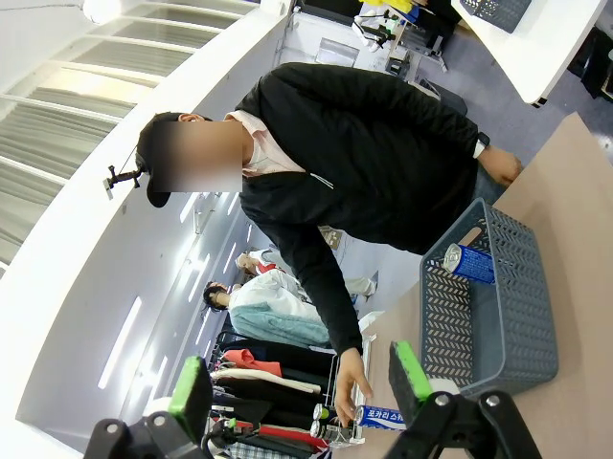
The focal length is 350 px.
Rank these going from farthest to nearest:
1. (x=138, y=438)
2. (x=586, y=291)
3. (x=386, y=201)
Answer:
(x=386, y=201) > (x=586, y=291) > (x=138, y=438)

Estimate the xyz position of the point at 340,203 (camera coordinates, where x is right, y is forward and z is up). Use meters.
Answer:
(0.085, 0.754, 0.081)

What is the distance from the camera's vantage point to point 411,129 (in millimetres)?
726

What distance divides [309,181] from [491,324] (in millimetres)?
474

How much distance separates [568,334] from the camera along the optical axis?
15.74 inches

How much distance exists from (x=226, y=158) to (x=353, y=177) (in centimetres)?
26.5

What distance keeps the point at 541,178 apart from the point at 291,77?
1.765 feet

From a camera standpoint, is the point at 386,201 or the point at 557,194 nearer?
the point at 557,194

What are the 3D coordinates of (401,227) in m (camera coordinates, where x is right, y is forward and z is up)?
(0.234, 0.790, 0.031)

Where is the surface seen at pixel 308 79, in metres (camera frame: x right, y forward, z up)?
(0.016, 0.670, 0.332)

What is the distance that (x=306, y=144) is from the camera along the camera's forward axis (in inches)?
27.58

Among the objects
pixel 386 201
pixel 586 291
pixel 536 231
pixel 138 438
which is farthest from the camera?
pixel 386 201

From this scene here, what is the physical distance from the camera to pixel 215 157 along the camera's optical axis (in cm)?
67.1

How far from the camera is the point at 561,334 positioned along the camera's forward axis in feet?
1.347

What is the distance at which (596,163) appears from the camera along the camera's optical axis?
0.404m

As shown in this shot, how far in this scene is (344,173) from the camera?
717 millimetres

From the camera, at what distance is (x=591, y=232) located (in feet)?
1.287

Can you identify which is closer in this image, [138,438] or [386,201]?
[138,438]

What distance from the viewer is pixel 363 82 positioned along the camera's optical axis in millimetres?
675

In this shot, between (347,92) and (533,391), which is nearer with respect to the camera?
(533,391)

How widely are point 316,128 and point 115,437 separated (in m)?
0.677

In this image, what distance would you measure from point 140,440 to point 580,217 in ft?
1.961

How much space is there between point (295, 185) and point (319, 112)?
163 mm
